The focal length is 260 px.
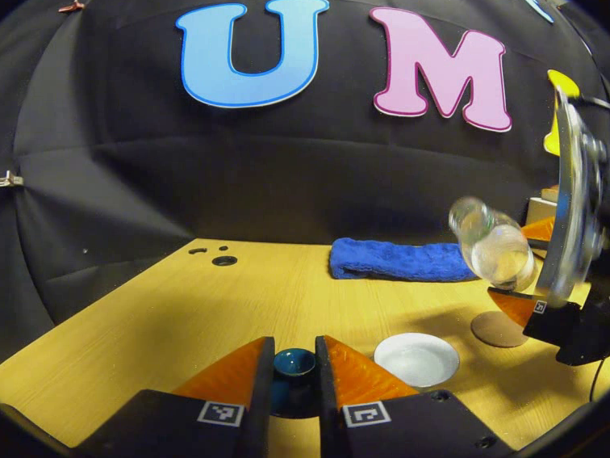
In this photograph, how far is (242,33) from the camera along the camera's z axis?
0.342 metres

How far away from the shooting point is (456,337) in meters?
0.250

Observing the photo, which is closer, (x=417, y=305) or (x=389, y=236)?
(x=417, y=305)

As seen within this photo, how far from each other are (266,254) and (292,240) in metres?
0.074

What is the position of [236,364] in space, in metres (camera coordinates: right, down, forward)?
(-0.032, 0.076, 0.105)

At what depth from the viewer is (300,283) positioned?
0.421 meters

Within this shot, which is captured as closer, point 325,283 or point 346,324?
point 346,324

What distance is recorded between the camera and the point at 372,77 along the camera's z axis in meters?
0.390

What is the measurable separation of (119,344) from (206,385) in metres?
0.227

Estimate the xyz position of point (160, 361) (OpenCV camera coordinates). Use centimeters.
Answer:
(-14.7, 16.0, 20.1)

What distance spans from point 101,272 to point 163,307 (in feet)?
1.310

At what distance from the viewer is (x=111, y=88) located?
36.9cm

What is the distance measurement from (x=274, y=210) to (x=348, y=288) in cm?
25.7

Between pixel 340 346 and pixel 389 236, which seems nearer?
pixel 340 346

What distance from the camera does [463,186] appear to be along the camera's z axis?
18.74 inches

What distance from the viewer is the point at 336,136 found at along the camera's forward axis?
449mm

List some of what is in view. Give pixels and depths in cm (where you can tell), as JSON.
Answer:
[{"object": "white teacup", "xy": [416, 358]}, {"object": "round brown coaster", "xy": [496, 329]}, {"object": "dark blue teacup lid", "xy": [294, 365], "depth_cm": 11.6}]

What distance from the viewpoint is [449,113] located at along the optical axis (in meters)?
0.400
